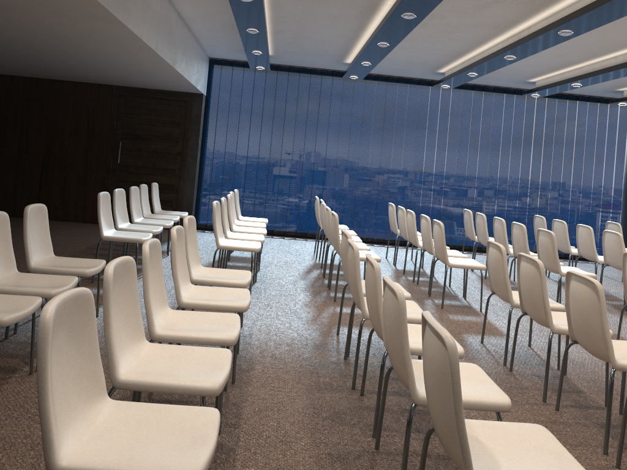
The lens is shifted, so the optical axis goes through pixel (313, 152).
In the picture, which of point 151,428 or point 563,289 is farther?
point 563,289

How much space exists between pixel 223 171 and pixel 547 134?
6.14 meters

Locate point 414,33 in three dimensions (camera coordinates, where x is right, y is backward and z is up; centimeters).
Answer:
(128, -684, 151)

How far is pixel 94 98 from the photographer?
9.43 m

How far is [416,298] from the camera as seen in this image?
5.97 m

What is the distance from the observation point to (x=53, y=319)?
1.61m

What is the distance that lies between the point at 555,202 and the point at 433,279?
434 centimetres

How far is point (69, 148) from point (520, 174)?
8212 mm

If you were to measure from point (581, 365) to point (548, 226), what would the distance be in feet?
20.9

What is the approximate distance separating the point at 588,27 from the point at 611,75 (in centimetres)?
245

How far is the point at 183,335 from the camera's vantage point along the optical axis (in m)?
2.72

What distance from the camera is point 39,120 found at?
30.7 ft

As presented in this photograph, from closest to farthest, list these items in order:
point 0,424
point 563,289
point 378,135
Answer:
1. point 0,424
2. point 563,289
3. point 378,135

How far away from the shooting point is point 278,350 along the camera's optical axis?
394 centimetres

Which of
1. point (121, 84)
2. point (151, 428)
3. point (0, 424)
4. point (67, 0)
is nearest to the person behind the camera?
point (151, 428)

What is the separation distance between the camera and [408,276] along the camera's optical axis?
7.20 meters

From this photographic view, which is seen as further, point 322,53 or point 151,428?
point 322,53

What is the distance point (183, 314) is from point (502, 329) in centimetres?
327

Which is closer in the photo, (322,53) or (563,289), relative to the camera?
(563,289)

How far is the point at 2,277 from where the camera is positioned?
3487mm

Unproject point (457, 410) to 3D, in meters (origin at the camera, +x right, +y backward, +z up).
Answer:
(0.44, -1.64, -0.79)

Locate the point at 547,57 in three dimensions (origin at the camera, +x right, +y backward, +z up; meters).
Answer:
(3.25, -7.44, 1.32)

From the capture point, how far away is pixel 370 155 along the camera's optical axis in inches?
391
